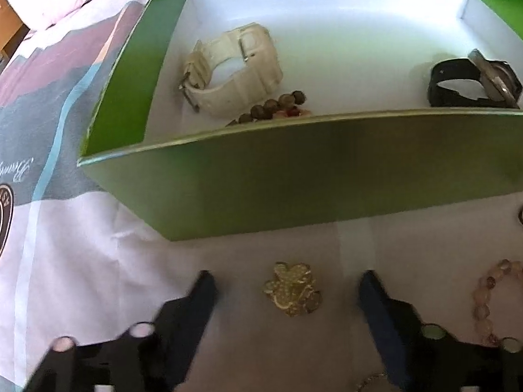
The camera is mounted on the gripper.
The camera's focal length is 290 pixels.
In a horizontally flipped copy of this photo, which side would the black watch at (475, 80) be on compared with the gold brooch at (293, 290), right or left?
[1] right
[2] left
2
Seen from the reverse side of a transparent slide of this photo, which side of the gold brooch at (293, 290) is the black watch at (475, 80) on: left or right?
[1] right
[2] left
2
